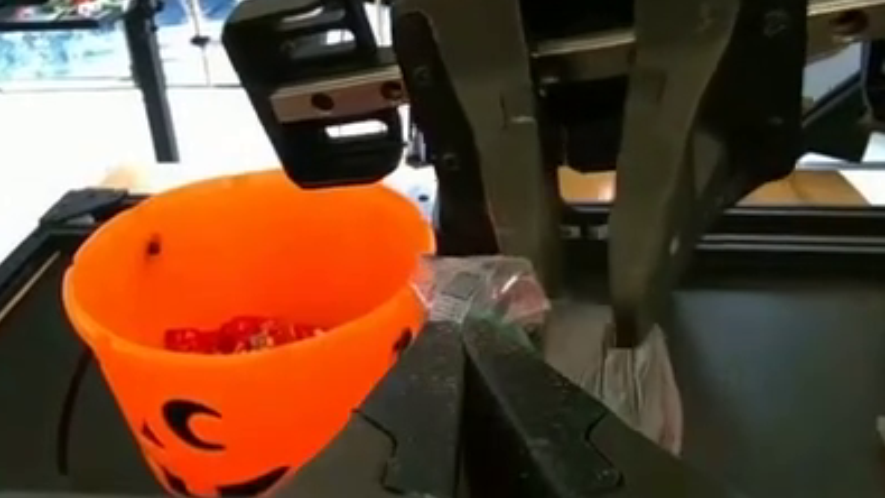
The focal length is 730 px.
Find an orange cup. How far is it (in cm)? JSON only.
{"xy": [238, 245], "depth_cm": 43.1}
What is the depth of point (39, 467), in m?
0.417
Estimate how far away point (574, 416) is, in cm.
7.3
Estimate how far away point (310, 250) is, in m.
0.428
